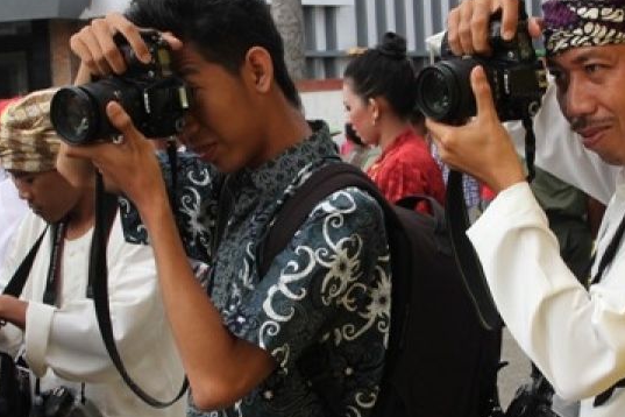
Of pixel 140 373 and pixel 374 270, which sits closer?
pixel 374 270

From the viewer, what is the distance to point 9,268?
3.85 meters

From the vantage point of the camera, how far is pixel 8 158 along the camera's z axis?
351cm

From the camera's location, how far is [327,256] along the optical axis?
2.05 meters

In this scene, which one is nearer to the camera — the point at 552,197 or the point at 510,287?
the point at 510,287

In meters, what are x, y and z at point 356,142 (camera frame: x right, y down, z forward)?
(0.19, -0.29, 5.78)

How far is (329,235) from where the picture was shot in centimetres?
207

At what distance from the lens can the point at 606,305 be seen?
1902 mm

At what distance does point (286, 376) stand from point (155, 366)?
127 cm

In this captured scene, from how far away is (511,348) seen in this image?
8926 millimetres

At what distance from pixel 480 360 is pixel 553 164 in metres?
0.52

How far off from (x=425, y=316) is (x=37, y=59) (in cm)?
3392

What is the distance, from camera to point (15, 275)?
3.58 meters

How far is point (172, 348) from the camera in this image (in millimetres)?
3368

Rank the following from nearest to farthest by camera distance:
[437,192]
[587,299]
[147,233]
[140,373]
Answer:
1. [587,299]
2. [147,233]
3. [140,373]
4. [437,192]

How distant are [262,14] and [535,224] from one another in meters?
0.63

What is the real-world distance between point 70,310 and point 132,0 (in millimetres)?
1307

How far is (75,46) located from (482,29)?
2.39 feet

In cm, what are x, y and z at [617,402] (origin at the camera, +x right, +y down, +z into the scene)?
(47, 30, 203)

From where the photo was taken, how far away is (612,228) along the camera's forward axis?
2.24m

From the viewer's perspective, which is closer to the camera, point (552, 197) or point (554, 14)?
point (554, 14)

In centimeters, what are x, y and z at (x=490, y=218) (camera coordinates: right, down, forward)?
(27, 2, 199)

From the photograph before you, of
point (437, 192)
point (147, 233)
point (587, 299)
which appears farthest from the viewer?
point (437, 192)
